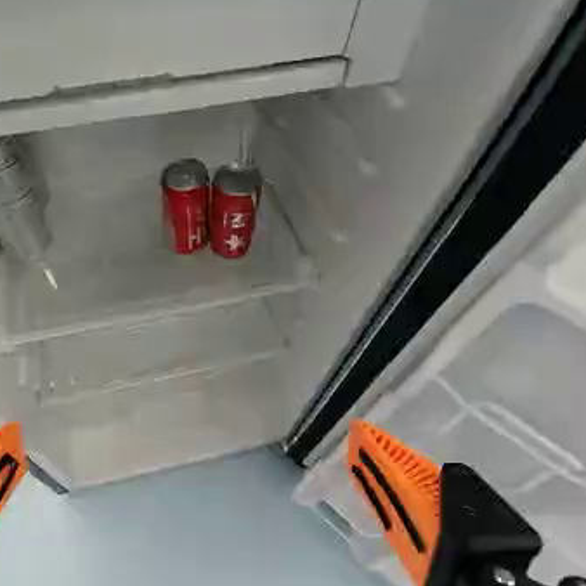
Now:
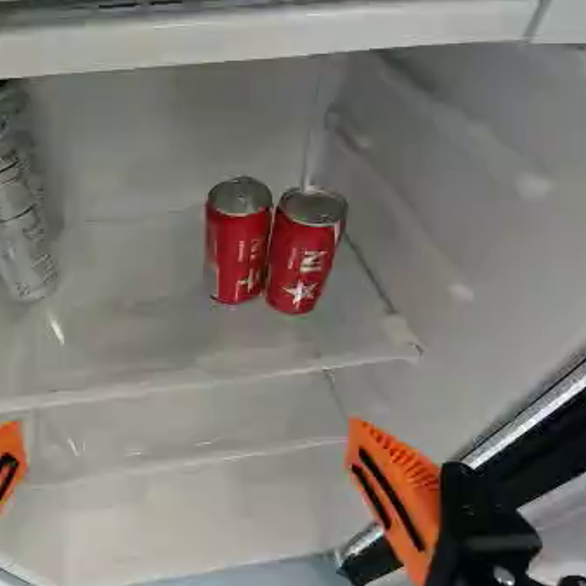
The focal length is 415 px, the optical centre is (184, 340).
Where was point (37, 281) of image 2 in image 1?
[36, 246]
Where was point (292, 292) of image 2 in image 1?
[228, 242]
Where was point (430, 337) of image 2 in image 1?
[325, 269]
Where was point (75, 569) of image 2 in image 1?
[81, 469]
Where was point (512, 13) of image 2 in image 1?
[331, 73]
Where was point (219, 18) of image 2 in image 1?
[156, 93]
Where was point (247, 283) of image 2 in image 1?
[196, 238]
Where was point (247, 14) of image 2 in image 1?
[172, 90]
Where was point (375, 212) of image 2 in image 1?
[290, 177]
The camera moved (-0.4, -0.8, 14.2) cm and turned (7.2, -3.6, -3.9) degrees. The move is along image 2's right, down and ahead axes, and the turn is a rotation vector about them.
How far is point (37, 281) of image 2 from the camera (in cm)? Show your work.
Same point in image 1: (36, 246)
Lens distortion: small
With the camera's turn undone = (36, 246) rotated by (-7.2, 3.6, 3.9) degrees = (72, 292)
Disparity in x = 72 - 37 = 35 px
Pixels from centre = 72 - 184 = -112 px
Depth = (focal length × move right - pixels from centre × move ahead) / disparity = (415 × (-0.4) - (-112) × 14.2) / 35 = (-166 - (-1590.4)) / 35 = 1424.4 / 35 = 40.7 cm
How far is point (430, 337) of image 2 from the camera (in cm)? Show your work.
Same point in image 1: (325, 269)
Lens distortion: small
With the camera's turn undone = (325, 269) rotated by (-7.2, 3.6, 3.9) degrees = (356, 331)
Disparity in x = 356 - 430 = -74 px
Pixels from centre = 356 - 184 = 172 px
Depth = (focal length × move right - pixels from centre × move ahead) / disparity = (415 × (-0.4) - 172 × 14.2) / (-74) = (-166 - 2442.4) / (-74) = -2608.4 / (-74) = 35.2 cm
